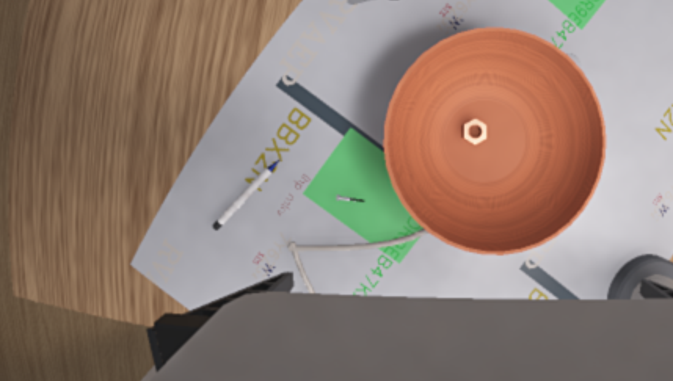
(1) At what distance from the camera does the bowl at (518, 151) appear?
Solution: The distance from the camera to the bowl at (518, 151) is 396 mm.
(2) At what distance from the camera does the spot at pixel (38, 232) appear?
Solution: The distance from the camera to the spot at pixel (38, 232) is 449 mm.
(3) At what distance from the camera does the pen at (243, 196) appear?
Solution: The distance from the camera to the pen at (243, 196) is 418 mm.
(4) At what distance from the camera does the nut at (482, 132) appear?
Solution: The distance from the camera to the nut at (482, 132) is 387 mm.
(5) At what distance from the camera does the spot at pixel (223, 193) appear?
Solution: The distance from the camera to the spot at pixel (223, 193) is 427 mm.
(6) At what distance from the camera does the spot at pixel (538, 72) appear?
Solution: The distance from the camera to the spot at pixel (538, 72) is 365 mm.
